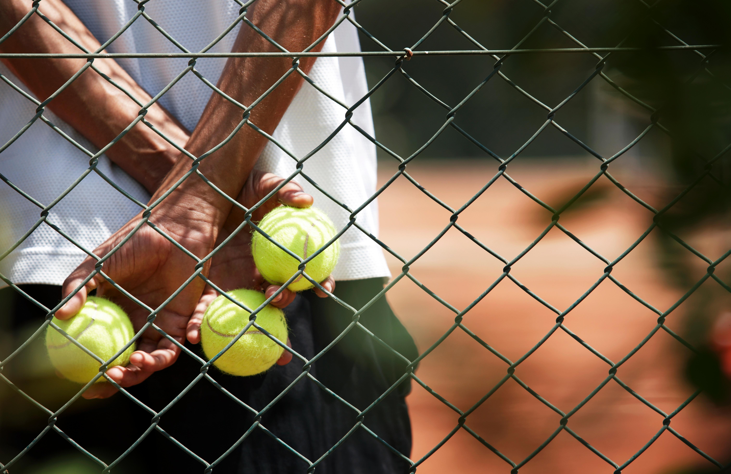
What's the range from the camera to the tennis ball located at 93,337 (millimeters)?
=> Roughly 536 millimeters from the viewpoint.
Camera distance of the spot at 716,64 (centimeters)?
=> Approximately 26.7 centimeters.
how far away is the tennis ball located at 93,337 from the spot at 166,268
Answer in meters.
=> It comes to 0.072 meters.
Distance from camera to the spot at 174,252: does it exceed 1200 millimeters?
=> Nope.
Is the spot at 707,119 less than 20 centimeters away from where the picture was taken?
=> Nope.
